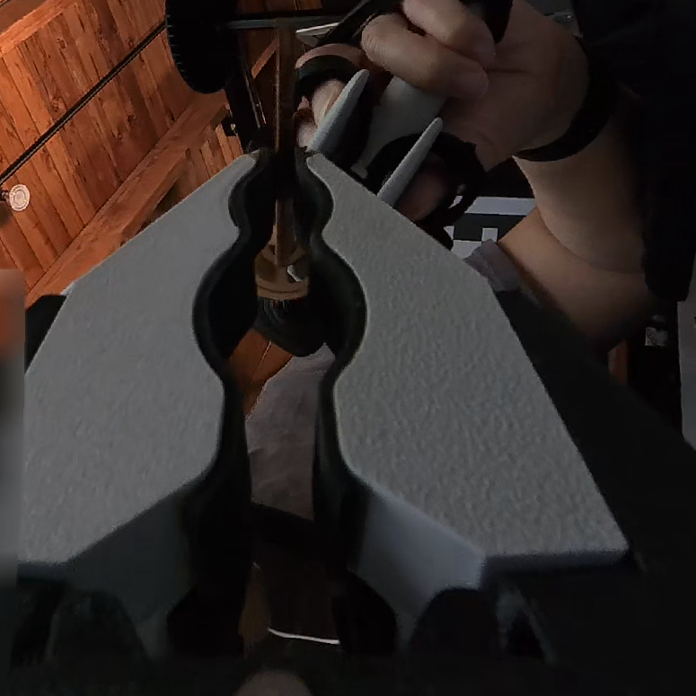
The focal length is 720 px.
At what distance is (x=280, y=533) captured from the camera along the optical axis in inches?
16.27

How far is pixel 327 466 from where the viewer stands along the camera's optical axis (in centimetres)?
7.9

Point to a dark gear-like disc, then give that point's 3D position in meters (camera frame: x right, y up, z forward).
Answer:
(198, 22), at (-0.446, 0.938, 1.929)

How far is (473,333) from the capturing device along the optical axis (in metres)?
0.09

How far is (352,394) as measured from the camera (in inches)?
3.27

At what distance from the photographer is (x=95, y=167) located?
3.92 meters

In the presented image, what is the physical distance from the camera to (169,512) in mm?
71

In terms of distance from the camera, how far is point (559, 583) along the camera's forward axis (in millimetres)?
69

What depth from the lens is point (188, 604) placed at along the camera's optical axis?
34.9cm
